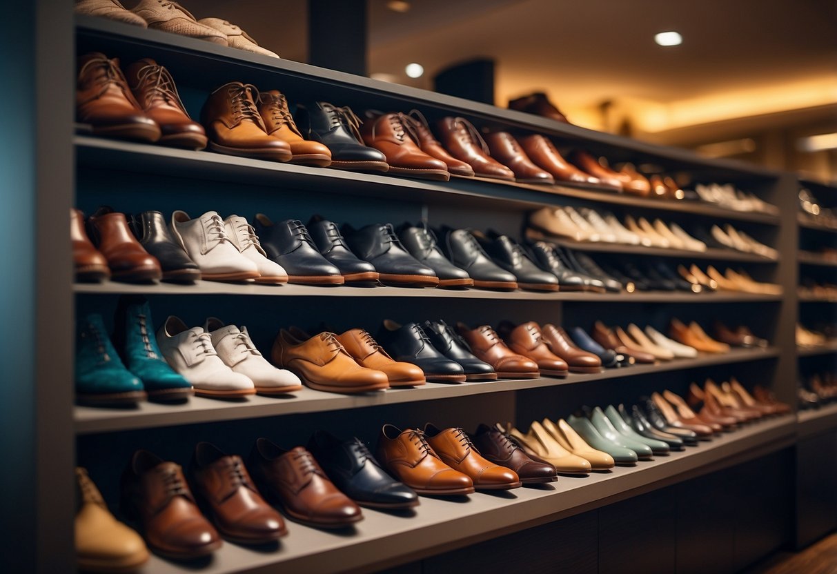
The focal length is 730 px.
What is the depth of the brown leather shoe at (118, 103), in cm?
172.9
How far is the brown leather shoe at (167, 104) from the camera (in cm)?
185.2
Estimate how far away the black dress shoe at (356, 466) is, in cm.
204.3
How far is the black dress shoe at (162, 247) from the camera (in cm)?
182.5
